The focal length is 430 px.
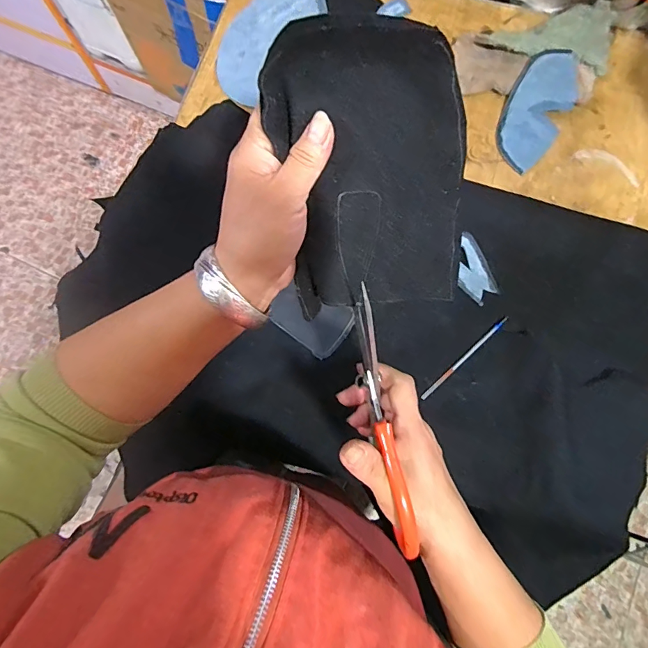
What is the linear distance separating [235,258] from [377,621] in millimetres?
232

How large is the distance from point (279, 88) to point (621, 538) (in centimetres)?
51.8

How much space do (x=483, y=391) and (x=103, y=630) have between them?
1.210 feet

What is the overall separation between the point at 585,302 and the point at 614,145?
0.690ft

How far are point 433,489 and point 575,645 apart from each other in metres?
0.881

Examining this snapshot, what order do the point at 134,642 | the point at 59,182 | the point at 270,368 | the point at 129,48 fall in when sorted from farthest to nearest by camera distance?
the point at 59,182 → the point at 129,48 → the point at 270,368 → the point at 134,642

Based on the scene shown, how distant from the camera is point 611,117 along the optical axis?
1.733ft

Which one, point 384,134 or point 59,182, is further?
point 59,182

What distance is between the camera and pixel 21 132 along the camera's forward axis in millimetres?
1244

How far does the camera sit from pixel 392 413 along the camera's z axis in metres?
0.298

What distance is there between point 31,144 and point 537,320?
1403mm

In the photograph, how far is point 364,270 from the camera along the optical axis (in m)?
0.275

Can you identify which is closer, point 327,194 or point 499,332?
point 327,194

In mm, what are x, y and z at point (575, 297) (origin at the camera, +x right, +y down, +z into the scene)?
(272, -29, 461)

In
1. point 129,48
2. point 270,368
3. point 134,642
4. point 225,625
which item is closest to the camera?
point 134,642

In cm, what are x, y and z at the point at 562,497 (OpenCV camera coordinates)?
(23.4, 17.0, 41.8)

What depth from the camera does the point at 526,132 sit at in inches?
20.21

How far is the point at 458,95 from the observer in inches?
10.78

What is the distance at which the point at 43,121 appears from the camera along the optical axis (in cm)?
124.3

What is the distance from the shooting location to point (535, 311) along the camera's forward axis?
46.2cm

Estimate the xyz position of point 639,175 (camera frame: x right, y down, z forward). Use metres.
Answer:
(0.369, -0.174, 0.499)

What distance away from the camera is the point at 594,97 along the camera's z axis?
52.2 centimetres

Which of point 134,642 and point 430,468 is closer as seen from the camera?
point 134,642
